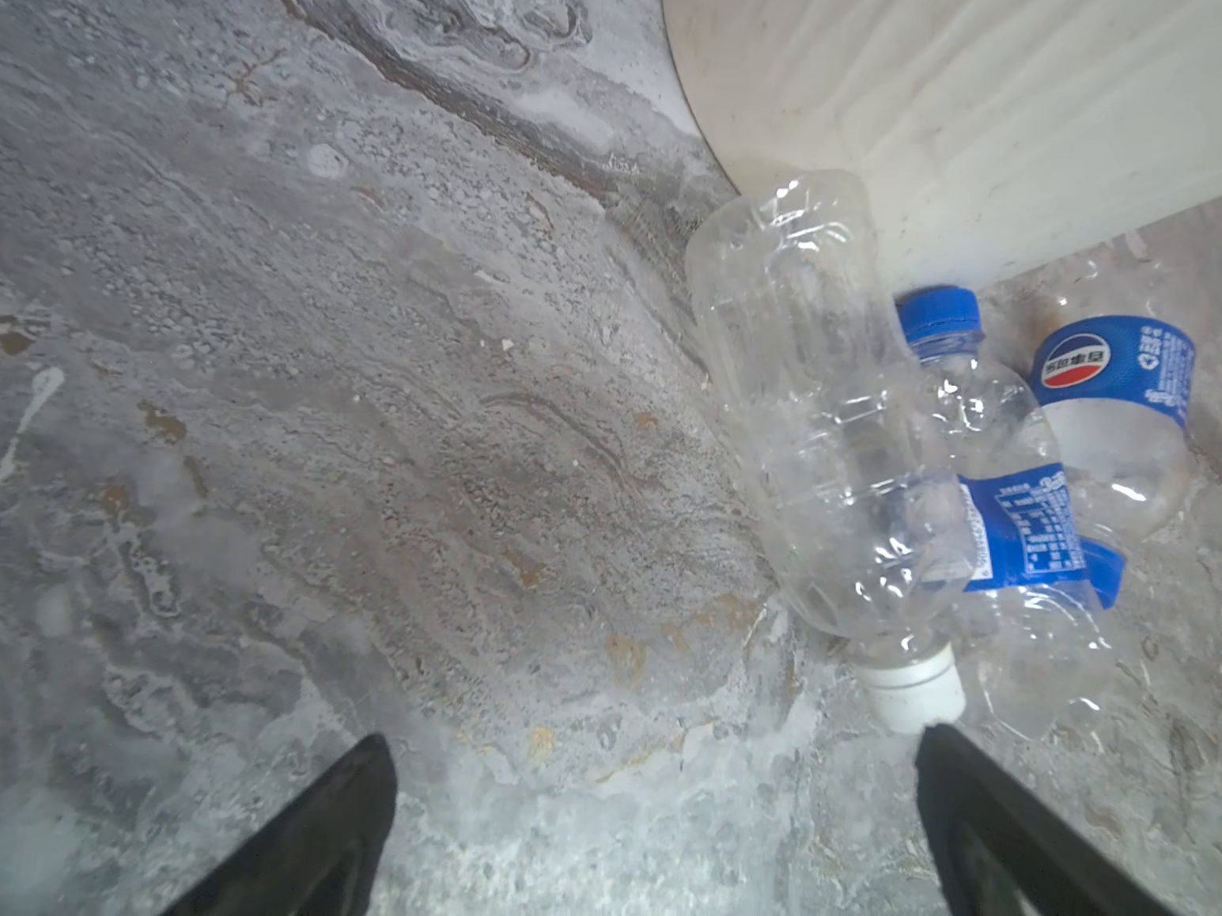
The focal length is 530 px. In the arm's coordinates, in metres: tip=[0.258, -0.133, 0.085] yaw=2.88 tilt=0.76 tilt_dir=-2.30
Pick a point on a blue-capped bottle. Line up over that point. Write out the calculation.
Blue-capped bottle: at (1004, 493)
Spot straight below the gripper: (551, 684)
Error right in the image: about 0.160 m
Error up in the image: about 0.056 m
Image right, in the arm's axes = (cos(yaw), sin(yaw)) = (cos(2.88), sin(2.88)) = (-0.966, 0.259)
Image up, in the arm's axes = (-sin(yaw), cos(yaw)) = (-0.259, -0.966)
Move = error right * image right + error up * image up = 0.160 * (-0.966, 0.259) + 0.056 * (-0.259, -0.966) = (-0.169, -0.013) m
Target = tip + move = (0.258, -0.133) + (-0.169, -0.013) = (0.089, -0.146) m
Distance to move = sqrt((-0.169)^2 + (-0.013)^2) = 0.169 m
Lined up before moving (within 0.02 m)? 0.169 >= 0.02, so no
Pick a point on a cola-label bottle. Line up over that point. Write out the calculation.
Cola-label bottle: at (1110, 410)
Spot straight below the gripper: (551, 684)
Error right in the image: about 0.217 m
Error up in the image: about 0.089 m
Image right, in the arm's axes = (cos(yaw), sin(yaw)) = (cos(2.88), sin(2.88)) = (-0.966, 0.259)
Image up, in the arm's axes = (-sin(yaw), cos(yaw)) = (-0.259, -0.966)
Move = error right * image right + error up * image up = 0.217 * (-0.966, 0.259) + 0.089 * (-0.259, -0.966) = (-0.233, -0.030) m
Target = tip + move = (0.258, -0.133) + (-0.233, -0.030) = (0.025, -0.163) m
Distance to move = sqrt((-0.233)^2 + (-0.030)^2) = 0.235 m
Lined up before moving (within 0.02 m)? 0.235 >= 0.02, so no
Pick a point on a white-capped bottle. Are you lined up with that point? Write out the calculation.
White-capped bottle: at (815, 426)
Spot straight below the gripper: (551, 684)
Error right in the image: about 0.063 m
Error up in the image: about 0.069 m
Image right, in the arm's axes = (cos(yaw), sin(yaw)) = (cos(2.88), sin(2.88)) = (-0.966, 0.259)
Image up, in the arm's axes = (-sin(yaw), cos(yaw)) = (-0.259, -0.966)
Move = error right * image right + error up * image up = 0.063 * (-0.966, 0.259) + 0.069 * (-0.259, -0.966) = (-0.079, -0.050) m
Target = tip + move = (0.258, -0.133) + (-0.079, -0.050) = (0.179, -0.183) m
Distance to move = sqrt((-0.079)^2 + (-0.050)^2) = 0.093 m
Lined up (within 0.02 m)? 0.093 >= 0.02, so no
